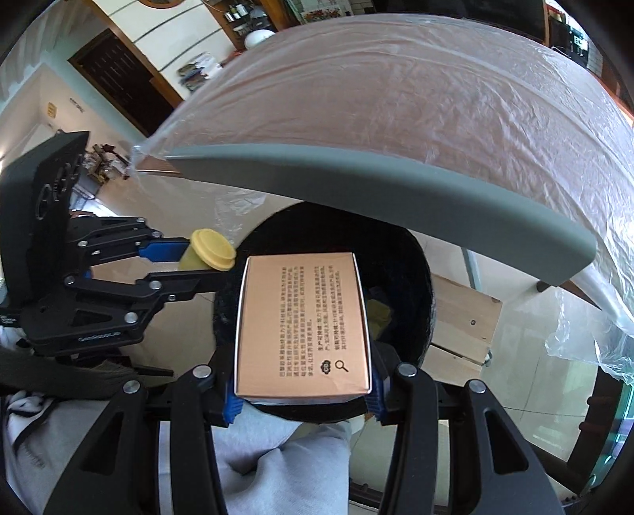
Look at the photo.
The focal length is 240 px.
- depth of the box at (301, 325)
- 7.6 centimetres.
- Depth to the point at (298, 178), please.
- 14.5 centimetres.
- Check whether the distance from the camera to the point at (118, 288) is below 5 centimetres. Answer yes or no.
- No.
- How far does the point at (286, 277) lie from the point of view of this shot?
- 8.7 centimetres.
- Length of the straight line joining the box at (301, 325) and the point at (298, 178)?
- 10.1 centimetres.
